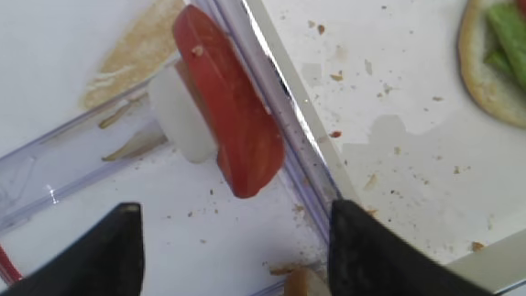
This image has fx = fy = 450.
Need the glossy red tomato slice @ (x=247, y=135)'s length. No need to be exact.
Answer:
Roughly 82 mm at its longest.
